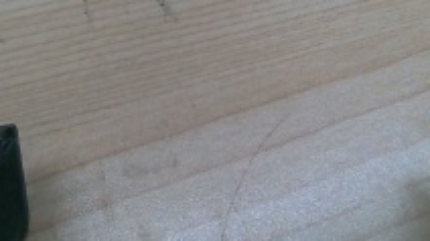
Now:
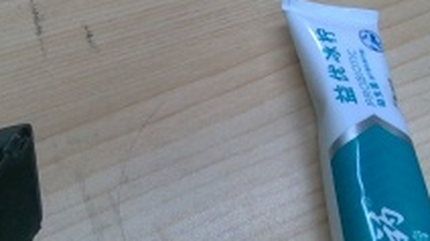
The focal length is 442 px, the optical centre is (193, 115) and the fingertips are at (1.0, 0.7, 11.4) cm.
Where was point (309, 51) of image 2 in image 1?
out of view
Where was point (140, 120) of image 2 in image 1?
[251, 142]
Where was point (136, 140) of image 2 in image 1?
[245, 178]
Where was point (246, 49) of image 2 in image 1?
[420, 32]
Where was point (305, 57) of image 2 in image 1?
out of view
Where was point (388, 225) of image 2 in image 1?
out of view
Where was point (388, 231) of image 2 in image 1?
out of view
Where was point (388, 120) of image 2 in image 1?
out of view
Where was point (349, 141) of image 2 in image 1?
out of view
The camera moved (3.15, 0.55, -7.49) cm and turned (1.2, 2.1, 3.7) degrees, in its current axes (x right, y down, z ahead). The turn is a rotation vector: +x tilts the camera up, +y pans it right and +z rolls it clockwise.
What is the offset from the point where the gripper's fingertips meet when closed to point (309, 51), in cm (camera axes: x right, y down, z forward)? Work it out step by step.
In image 1: out of view, so can't triangulate
Depth: about 17.4 cm
Right of the camera = (x - centre x) * depth / focal length = (309 - 193) * 17.4 / 442 = 4.6 cm
Down from the camera = (y - centre y) * depth / focal length = (51 - 115) * 17.4 / 442 = -2.5 cm
Offset = (right, down, depth) - fingertips = (4.6, -2.5, 17.4) - (1.0, 0.7, 11.4) = (3.6, -3.2, 6.0) cm
If I closed now, would that point be between the fingertips? no
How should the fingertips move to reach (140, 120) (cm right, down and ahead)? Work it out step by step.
In image 1: (251, 142)
Lens distortion: small
Without the rotation = (251, 142) rotated by (-1.2, -2.1, -3.7) degrees = (237, 148)
Shift in x = 237 - 140 = 97 px
Pixels from centre = 237 - 193 = 44 px
Depth = (focal length * move right - pixels from centre * move ahead) / shift = (442 * 3.15 - 44 * (-7.49)) / 97 = (1392.3 - (-329.56)) / 97 = 1721.86 / 97 = 17.8 cm
Right of the camera = (x - centre x) * depth / focal length = (140 - 193) * 17.8 / 442 = -2.1 cm
Down from the camera = (y - centre y) * depth / focal length = (120 - 115) * 17.8 / 442 = 0.2 cm
Offset = (right, down, depth) - fingertips = (-2.1, 0.2, 17.8) - (1.0, 0.7, 11.4) = (-3.1, -0.5, 6.4) cm
If I closed now, would that point be between the fingertips? no
